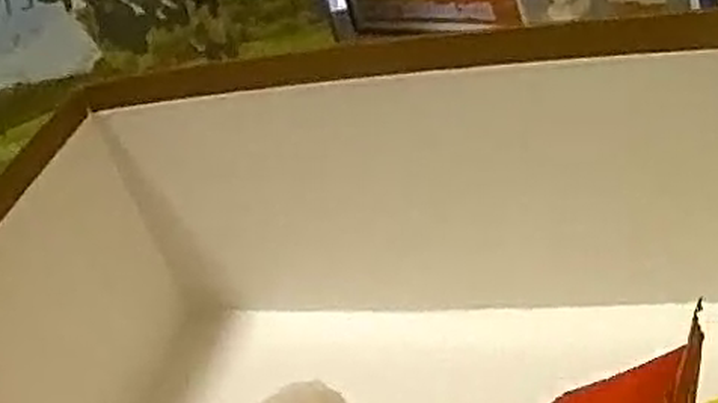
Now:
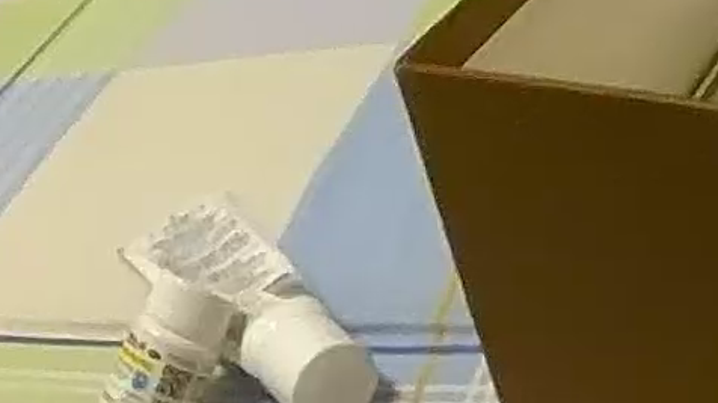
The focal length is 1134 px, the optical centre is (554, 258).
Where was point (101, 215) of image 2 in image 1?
out of view
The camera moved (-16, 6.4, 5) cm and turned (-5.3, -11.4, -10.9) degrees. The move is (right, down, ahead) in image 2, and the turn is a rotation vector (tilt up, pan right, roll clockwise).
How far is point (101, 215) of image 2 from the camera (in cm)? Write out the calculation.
In image 1: out of view, so can't triangulate
Depth by eye ≈ 42.0 cm
